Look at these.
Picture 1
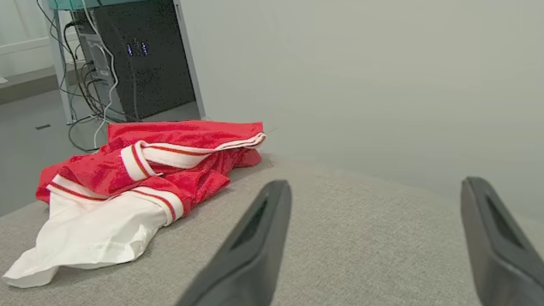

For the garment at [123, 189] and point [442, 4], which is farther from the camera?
point [442, 4]

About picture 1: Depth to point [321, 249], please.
about 0.335m

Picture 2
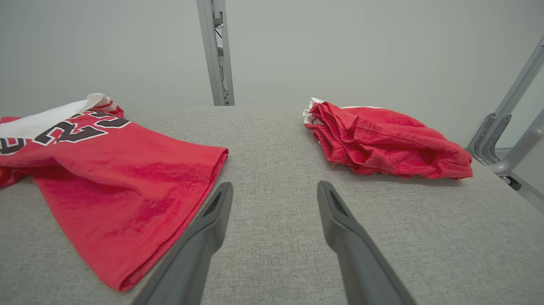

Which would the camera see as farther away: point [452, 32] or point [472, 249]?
point [452, 32]

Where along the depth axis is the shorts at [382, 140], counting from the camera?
about 0.201m

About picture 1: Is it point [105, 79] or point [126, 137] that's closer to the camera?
point [126, 137]

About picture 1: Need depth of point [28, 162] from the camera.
about 1.756m

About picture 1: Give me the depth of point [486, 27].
about 0.548m

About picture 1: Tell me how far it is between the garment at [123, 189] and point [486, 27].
about 0.495m

